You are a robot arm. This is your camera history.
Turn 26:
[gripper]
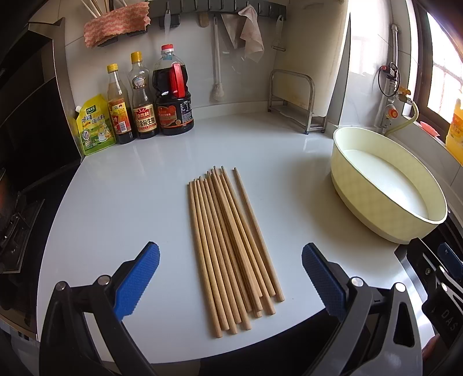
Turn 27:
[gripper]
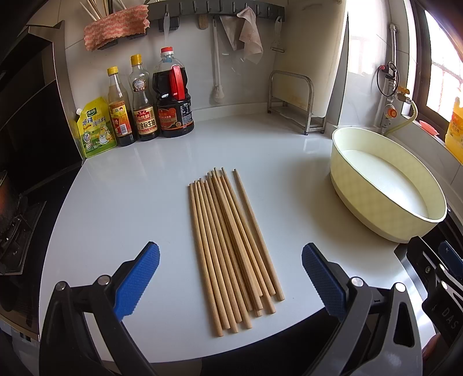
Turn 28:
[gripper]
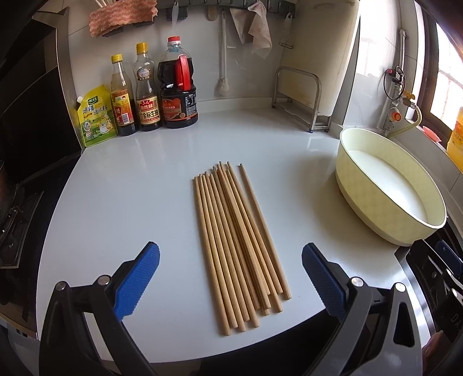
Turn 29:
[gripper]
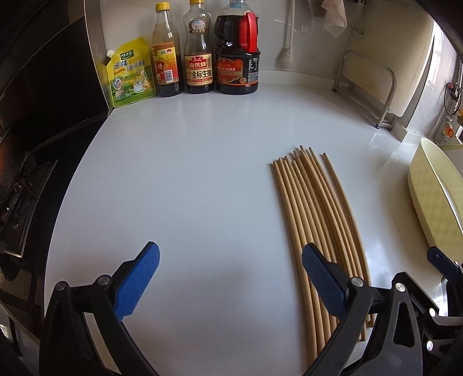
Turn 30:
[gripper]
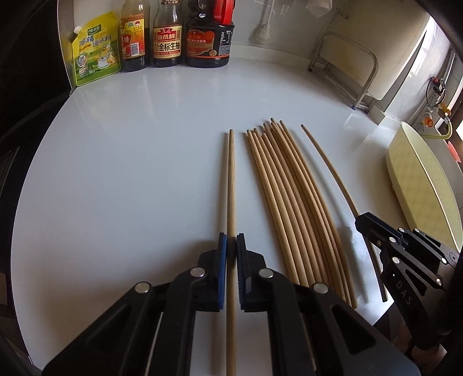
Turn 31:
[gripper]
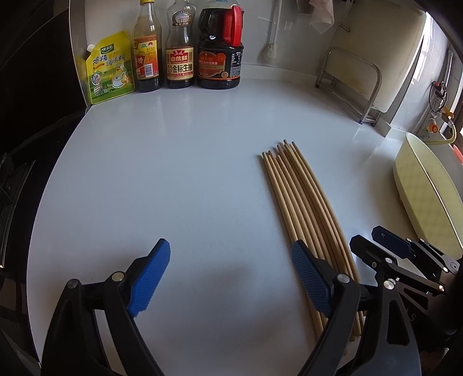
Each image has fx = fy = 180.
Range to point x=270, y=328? Roughly 0.108 meters.
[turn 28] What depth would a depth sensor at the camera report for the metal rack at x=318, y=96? Roughly 0.369 meters.
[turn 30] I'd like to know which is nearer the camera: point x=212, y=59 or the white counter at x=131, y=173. The white counter at x=131, y=173.
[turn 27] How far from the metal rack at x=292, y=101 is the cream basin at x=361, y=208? Roughly 0.400 meters.
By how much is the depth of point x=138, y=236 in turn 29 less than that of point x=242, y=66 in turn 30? 0.166 meters.
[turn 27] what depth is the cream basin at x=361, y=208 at Roughly 0.207 meters.
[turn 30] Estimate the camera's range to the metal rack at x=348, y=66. Roughly 0.297 meters.
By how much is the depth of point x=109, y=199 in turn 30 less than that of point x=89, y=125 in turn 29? 0.185 meters.
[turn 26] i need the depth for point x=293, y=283 Roughly 0.173 meters.
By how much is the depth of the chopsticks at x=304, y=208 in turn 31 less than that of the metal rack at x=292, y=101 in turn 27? 0.295 meters.
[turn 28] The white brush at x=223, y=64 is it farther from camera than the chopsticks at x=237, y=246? Yes.
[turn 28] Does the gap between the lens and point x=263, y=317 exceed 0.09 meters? Yes.
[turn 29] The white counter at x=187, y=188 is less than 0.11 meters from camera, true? No.
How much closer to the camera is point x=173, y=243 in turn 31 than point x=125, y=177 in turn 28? 0.155 meters.
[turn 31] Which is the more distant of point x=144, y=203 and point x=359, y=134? Point x=359, y=134.
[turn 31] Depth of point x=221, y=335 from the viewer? Roughly 0.103 meters.
